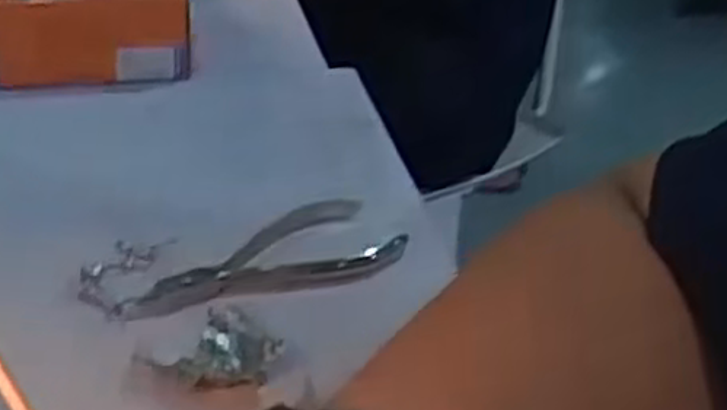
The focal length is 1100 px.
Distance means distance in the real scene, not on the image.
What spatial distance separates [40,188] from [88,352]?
0.12 meters

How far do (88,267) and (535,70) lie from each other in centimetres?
109.1

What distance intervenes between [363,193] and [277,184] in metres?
0.04

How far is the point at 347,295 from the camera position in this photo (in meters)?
0.47

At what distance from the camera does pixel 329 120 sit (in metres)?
0.64

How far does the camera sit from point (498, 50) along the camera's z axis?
55.55 inches

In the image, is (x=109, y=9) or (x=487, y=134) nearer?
(x=109, y=9)

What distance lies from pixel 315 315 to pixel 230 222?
0.06 meters

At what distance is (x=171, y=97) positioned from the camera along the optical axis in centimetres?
65.3

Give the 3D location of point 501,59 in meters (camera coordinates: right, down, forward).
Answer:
(0.177, -0.187, 1.427)

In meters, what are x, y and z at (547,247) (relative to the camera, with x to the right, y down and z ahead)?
(0.056, 0.013, 0.340)

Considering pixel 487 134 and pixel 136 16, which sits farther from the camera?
pixel 487 134

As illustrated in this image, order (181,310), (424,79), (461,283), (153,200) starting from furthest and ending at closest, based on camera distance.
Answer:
(424,79) → (153,200) → (181,310) → (461,283)

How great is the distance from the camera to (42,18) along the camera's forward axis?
636 millimetres

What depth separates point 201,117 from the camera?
632mm

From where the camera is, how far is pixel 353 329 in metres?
0.48

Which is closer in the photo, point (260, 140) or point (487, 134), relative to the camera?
point (260, 140)

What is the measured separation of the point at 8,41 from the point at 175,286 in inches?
10.84

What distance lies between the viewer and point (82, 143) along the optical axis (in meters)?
0.56

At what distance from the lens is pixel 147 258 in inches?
18.23

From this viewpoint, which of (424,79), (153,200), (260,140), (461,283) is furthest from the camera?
(424,79)

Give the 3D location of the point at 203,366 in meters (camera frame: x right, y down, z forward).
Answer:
(-0.060, 0.060, 0.410)

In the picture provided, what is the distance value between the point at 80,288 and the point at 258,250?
0.08m
